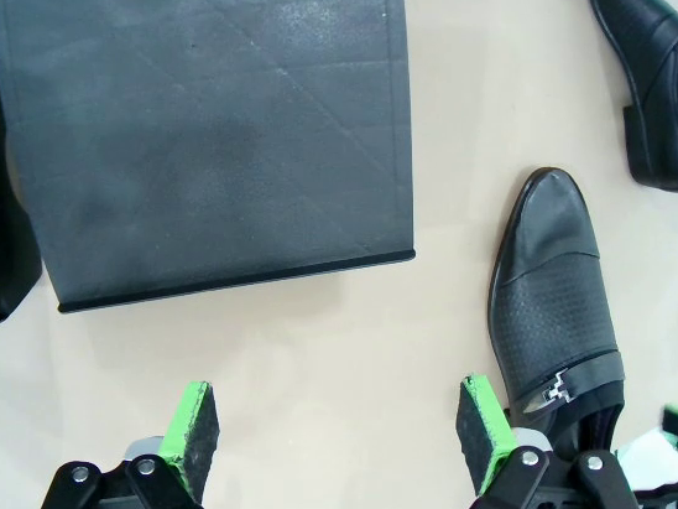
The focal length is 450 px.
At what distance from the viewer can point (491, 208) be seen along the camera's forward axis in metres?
0.33

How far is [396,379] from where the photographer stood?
0.34 meters

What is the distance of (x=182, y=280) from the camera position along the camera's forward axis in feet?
0.77

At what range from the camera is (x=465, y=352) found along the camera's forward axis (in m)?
0.34

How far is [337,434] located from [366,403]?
3.5 cm

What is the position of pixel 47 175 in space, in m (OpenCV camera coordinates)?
(-0.151, -0.042, 0.196)

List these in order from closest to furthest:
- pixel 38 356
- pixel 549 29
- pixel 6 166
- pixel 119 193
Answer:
pixel 119 193, pixel 6 166, pixel 38 356, pixel 549 29

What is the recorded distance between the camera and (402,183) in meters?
0.24

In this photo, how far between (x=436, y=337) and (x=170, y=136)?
0.24 metres

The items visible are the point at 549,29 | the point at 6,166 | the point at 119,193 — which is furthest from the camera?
the point at 549,29

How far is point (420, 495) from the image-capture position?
1.193 ft

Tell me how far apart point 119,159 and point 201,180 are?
0.04 m

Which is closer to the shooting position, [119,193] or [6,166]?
[119,193]

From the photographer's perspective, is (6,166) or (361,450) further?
(361,450)

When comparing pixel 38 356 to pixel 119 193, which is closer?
pixel 119 193

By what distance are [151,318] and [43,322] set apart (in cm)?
8.8

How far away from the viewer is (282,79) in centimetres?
20.6

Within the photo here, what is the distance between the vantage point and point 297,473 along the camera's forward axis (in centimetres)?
33.7

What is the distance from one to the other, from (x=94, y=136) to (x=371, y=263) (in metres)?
0.16

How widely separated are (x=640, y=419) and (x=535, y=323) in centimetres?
26.9

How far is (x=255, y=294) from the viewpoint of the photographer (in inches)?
12.03

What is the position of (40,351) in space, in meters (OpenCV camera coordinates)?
(-0.228, 0.073, 0.282)

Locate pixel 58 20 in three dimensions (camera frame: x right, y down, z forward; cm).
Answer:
(-13.5, -11.5, 16.6)
